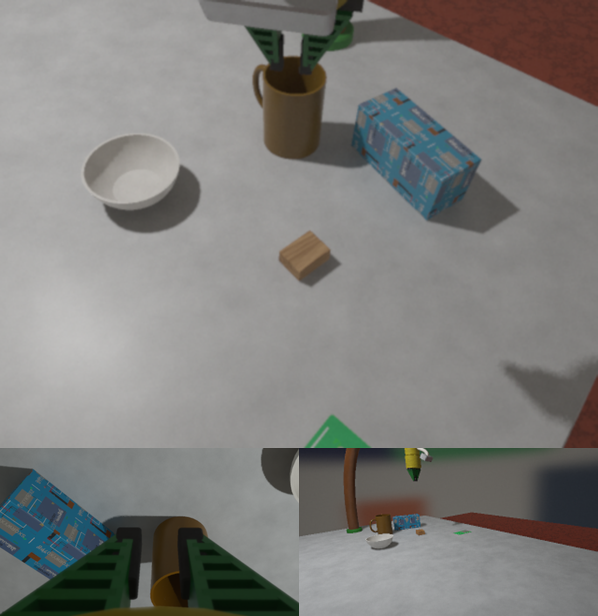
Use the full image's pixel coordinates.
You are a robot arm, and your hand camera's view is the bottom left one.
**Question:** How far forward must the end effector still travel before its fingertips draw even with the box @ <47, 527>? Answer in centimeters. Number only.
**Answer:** 20.3

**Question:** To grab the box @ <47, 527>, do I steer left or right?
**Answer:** left

